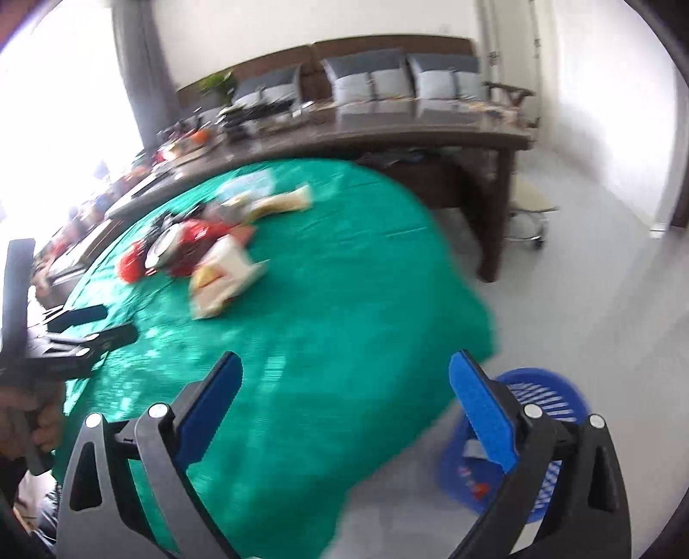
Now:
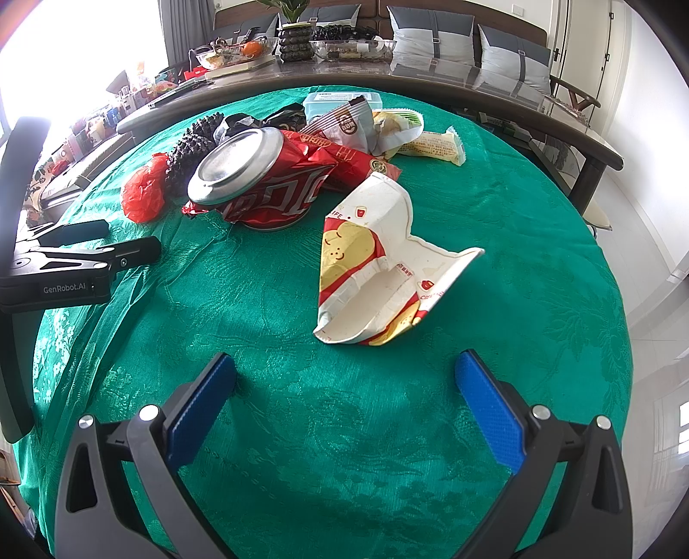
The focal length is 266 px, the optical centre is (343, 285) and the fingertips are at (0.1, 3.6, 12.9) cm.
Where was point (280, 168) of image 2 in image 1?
[186, 244]
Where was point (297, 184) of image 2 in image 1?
[197, 250]
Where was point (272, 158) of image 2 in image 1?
[180, 240]
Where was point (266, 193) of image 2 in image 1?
[185, 257]
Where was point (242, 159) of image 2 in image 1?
[168, 242]
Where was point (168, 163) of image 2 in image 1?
[141, 247]
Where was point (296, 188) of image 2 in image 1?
[197, 252]
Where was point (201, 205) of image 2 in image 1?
[156, 268]
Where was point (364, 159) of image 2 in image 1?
[225, 229]
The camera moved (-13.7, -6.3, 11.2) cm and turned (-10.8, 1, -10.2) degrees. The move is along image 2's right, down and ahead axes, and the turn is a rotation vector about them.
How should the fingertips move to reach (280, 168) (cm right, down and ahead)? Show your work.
In image 1: (186, 244)
Lens distortion: too large to triangulate
Estimated depth ~ 14.0 cm
Right of the camera ~ -3.6 cm
Down from the camera ~ -6.8 cm
Offset = (right, down, depth) - fingertips = (-3.6, -6.8, 14.0) - (0.1, 3.6, 12.9) = (-3.7, -10.4, 1.1) cm
Between the fingers? no
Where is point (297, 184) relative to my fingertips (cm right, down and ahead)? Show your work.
In image 1: (197, 250)
Lens distortion: too large to triangulate
Estimated depth ~ 15.3 cm
Right of the camera ~ -2.8 cm
Down from the camera ~ -6.2 cm
Offset = (right, down, depth) - fingertips = (-2.8, -6.2, 15.3) - (0.1, 3.6, 12.9) = (-2.9, -9.8, 2.4) cm
Between the fingers? no
